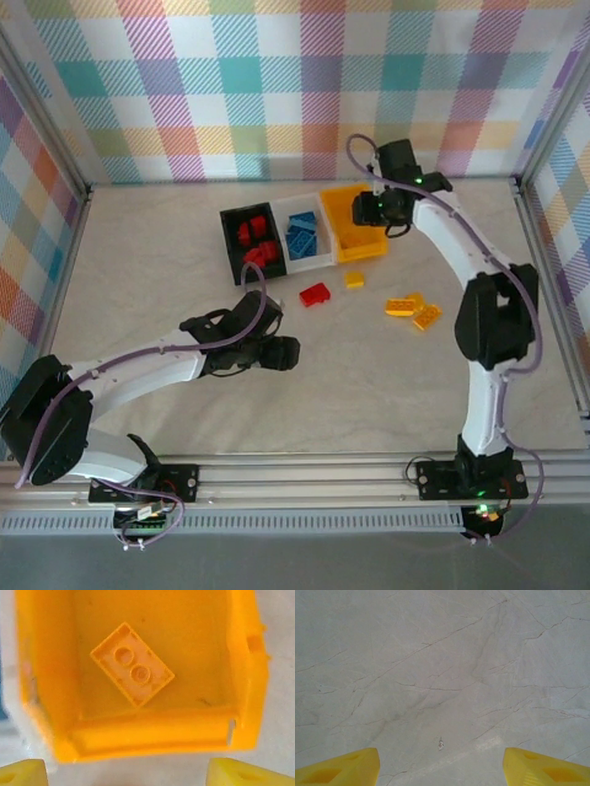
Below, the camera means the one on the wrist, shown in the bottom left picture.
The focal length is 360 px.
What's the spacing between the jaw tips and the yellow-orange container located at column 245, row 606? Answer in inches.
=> Estimated at 4.3in.
